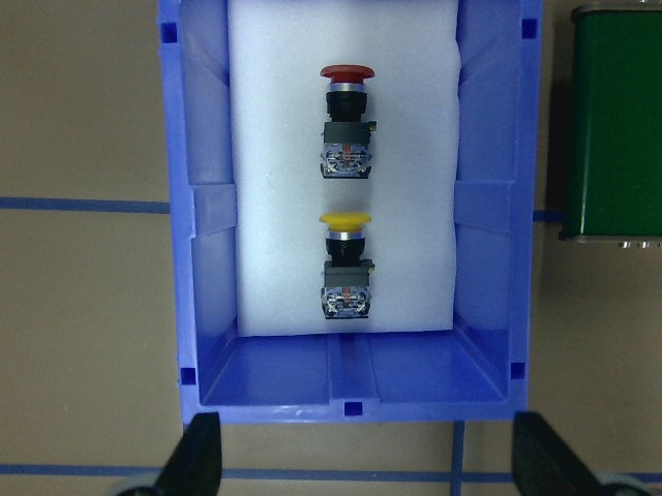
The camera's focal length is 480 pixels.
> Is the spot at column 564, row 267 nearer to the camera than the spot at column 525, row 445, or the other way round?
(A) the spot at column 564, row 267 (B) the spot at column 525, row 445
(B) the spot at column 525, row 445
> Is the spot at column 64, row 135 nearer to the camera than the spot at column 211, row 301, or the other way round?
(A) the spot at column 211, row 301 (B) the spot at column 64, row 135
(A) the spot at column 211, row 301
> Is the spot at column 370, row 35 nearer to the camera than the spot at column 543, row 299, or the other way round?
(A) the spot at column 543, row 299 (B) the spot at column 370, row 35
(B) the spot at column 370, row 35
> Range to the spot at column 292, row 471?
(A) 43.3 cm (B) 91.3 cm
(A) 43.3 cm
